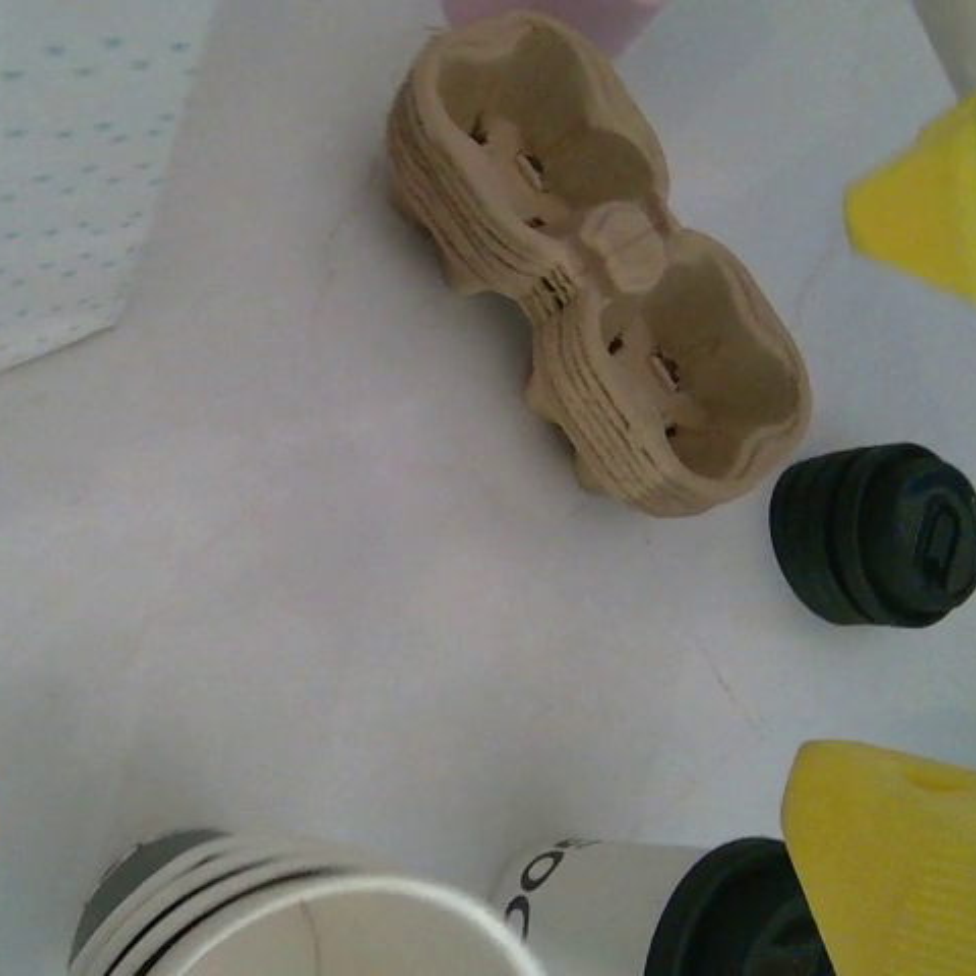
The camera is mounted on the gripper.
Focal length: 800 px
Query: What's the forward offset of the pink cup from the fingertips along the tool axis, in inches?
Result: Approximately 14.8 inches.
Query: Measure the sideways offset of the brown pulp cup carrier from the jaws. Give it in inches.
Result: Just about 5.2 inches right.
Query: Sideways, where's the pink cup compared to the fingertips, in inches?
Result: Roughly 4.5 inches right for the pink cup.
